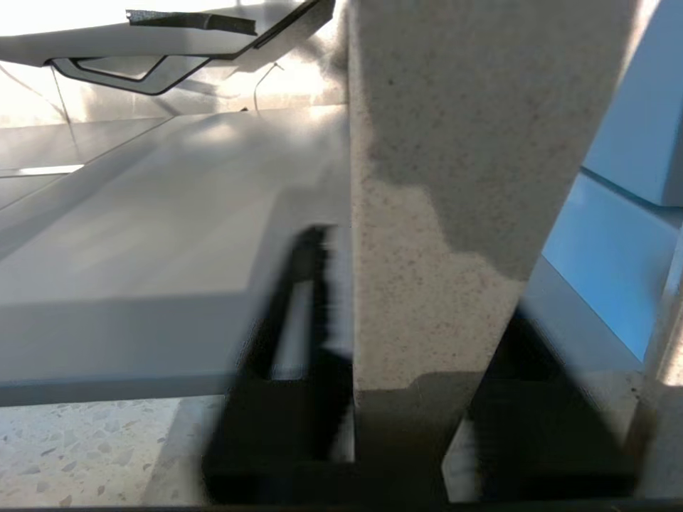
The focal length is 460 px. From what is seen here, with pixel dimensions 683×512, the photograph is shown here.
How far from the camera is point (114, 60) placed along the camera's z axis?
1.998 ft

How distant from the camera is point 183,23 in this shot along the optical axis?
0.568 m

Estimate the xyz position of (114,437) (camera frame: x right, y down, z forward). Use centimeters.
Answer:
(-5.9, 4.7, 11.9)

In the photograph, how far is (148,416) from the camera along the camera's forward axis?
125 mm

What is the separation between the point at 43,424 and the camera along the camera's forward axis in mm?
123

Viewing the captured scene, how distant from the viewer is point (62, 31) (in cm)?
57.7

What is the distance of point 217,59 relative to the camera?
61.1 cm

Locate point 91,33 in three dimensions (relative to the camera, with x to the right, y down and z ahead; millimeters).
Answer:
(-318, -282, 580)

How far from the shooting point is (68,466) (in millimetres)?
111

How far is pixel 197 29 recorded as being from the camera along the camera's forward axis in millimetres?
569

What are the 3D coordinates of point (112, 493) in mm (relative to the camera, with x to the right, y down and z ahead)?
(-53, 55, 105)

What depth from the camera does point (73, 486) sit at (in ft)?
0.349

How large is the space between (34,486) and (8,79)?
0.921 metres
